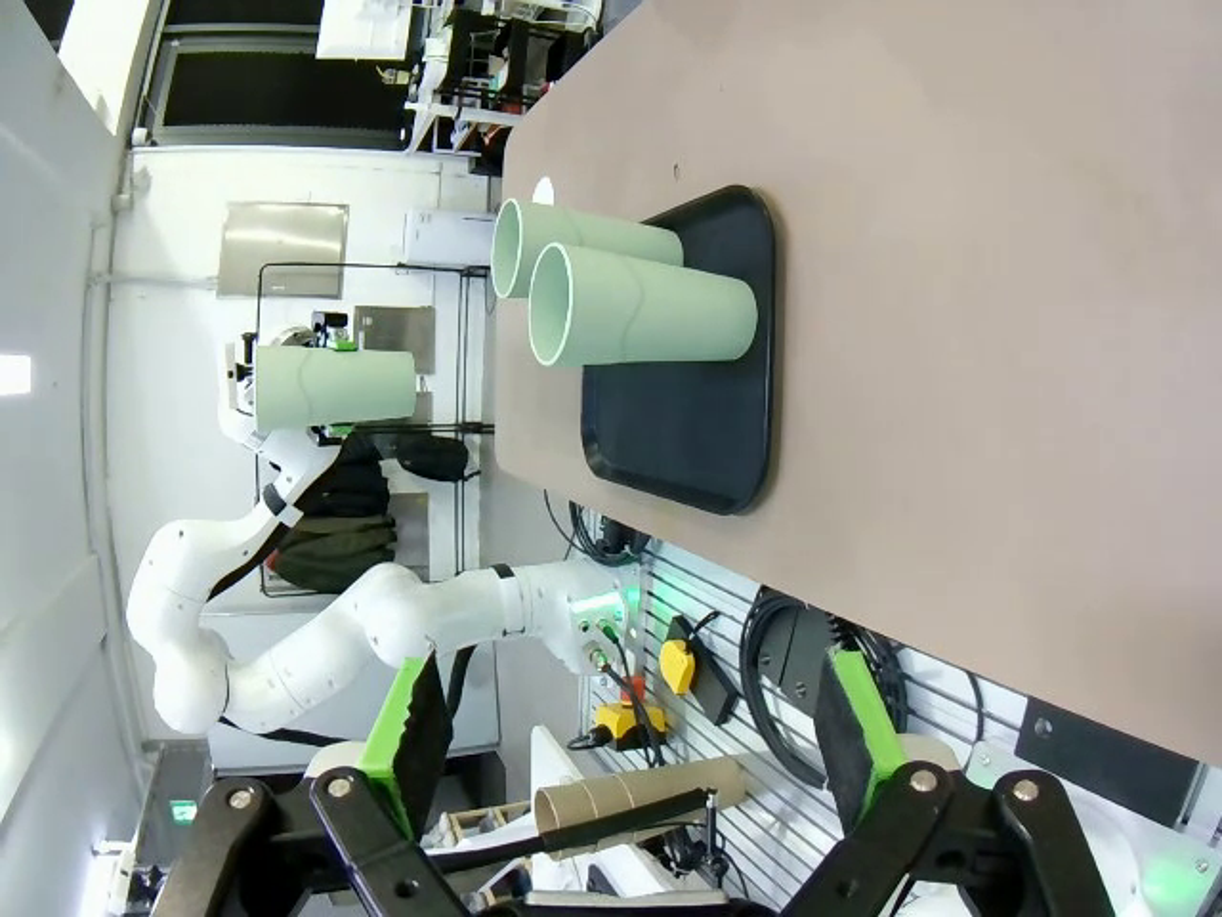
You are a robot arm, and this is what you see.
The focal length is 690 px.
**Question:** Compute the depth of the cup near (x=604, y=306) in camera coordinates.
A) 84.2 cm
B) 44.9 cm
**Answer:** B)

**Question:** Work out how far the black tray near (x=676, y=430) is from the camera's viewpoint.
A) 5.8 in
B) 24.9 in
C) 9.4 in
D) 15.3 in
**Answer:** B)

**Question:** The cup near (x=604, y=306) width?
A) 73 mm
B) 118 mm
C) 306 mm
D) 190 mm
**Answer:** A)

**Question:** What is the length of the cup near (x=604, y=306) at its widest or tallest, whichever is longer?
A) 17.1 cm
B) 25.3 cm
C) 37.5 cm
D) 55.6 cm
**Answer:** A)

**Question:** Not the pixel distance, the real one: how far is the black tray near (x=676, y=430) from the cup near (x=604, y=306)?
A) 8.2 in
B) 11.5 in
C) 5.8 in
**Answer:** A)

